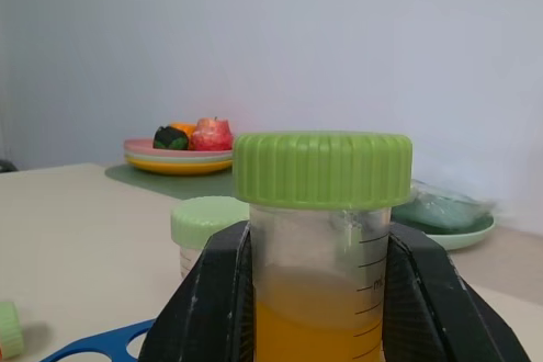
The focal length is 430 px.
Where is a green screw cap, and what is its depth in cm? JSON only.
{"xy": [7, 324], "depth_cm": 24.8}
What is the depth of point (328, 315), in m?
0.081
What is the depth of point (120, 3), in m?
0.889
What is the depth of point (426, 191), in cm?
44.5
